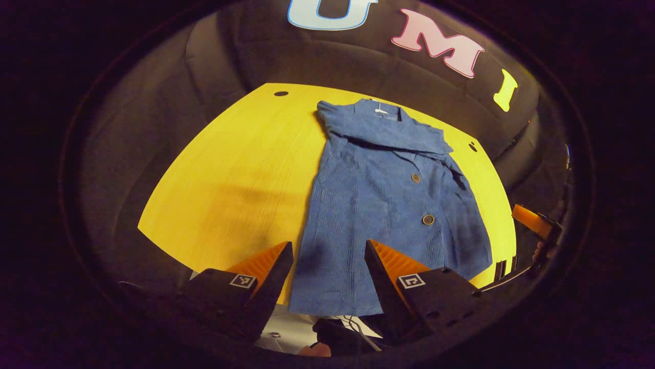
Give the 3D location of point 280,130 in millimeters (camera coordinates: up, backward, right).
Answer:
(164, -375, -118)

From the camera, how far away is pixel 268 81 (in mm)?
560

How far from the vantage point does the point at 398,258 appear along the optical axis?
10.8 cm

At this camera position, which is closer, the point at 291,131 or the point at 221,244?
the point at 221,244

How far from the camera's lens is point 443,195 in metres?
0.284

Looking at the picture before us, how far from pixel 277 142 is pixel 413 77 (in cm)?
56.3

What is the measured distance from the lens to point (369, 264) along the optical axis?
12.6cm

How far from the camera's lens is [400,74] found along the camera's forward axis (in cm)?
42.0

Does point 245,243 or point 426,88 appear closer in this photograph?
point 245,243

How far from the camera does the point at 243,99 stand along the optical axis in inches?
19.25

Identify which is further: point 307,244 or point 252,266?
point 307,244

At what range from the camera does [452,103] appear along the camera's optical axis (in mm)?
451

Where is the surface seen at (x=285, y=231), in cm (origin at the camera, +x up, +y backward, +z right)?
(-7.4, -23.2, -6.2)

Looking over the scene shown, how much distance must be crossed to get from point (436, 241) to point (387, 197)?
0.125 metres

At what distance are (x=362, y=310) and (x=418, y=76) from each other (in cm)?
75.8

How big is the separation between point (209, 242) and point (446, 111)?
916mm

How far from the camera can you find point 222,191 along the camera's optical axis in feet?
0.854

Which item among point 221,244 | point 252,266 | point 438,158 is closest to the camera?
point 252,266

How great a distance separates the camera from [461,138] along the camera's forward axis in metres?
0.508

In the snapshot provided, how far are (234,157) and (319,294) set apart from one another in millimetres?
334

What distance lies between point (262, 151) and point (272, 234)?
205mm

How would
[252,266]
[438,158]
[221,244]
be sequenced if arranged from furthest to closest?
1. [438,158]
2. [221,244]
3. [252,266]

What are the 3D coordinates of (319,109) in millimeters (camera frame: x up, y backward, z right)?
(250, -407, -21)
